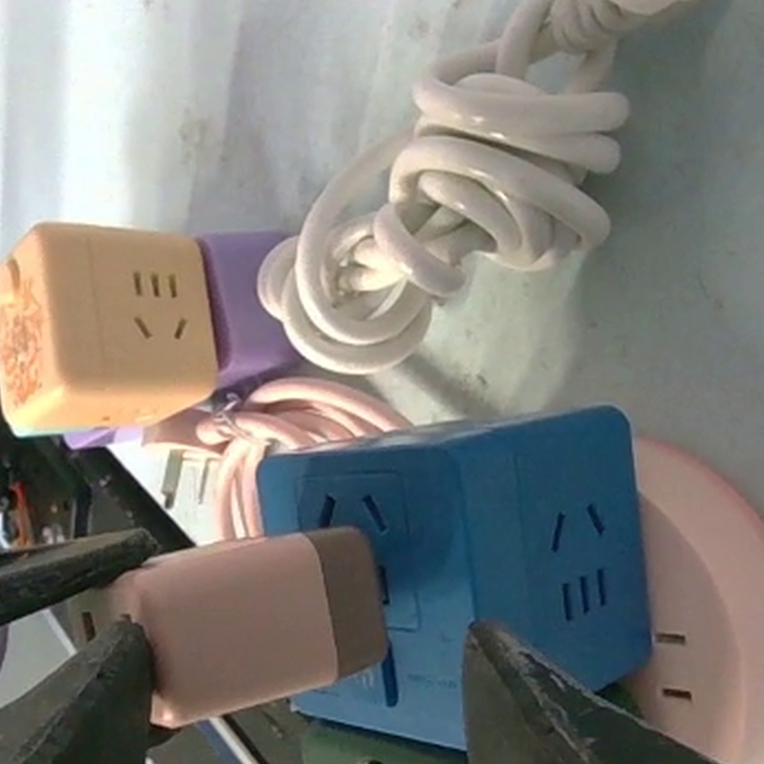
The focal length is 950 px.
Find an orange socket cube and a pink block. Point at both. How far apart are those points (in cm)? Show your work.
Orange socket cube: pixel (93, 320), depth ≈ 29.2 cm
Pink block: pixel (249, 619), depth ≈ 15.5 cm
Gap across the image ≈ 9.7 cm
Depth gap = 29.2 - 15.5 = 13.7 cm
Distance = √(gap across the image² + depth gap²) = √(9.7² + 13.7²) = 16.8 cm
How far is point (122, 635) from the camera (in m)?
0.132
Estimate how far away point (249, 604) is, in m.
0.155
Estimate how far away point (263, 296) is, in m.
0.304
